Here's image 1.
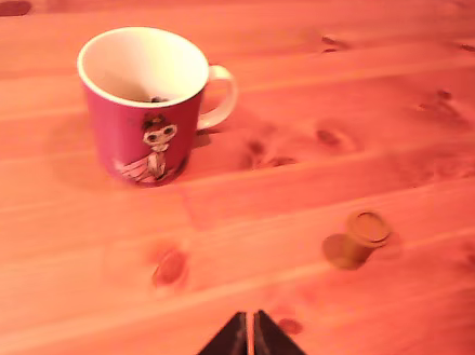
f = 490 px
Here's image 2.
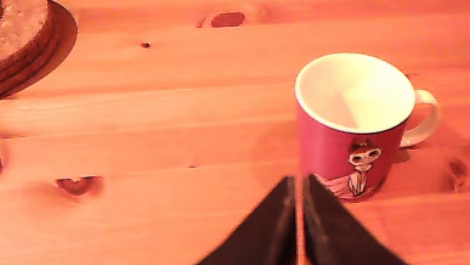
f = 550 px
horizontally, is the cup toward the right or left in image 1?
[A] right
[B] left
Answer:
B
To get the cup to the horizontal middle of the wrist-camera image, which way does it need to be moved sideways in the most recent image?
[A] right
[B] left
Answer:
B
